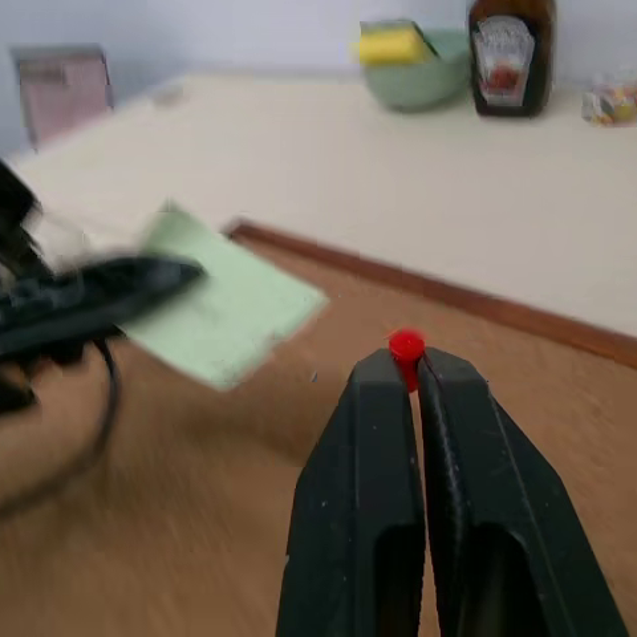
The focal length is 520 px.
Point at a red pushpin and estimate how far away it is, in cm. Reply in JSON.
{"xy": [405, 344], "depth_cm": 10.2}
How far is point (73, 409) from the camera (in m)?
0.310
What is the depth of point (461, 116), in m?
0.548
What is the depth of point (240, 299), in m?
0.202
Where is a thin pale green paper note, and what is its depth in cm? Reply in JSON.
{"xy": [216, 332], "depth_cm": 19.7}
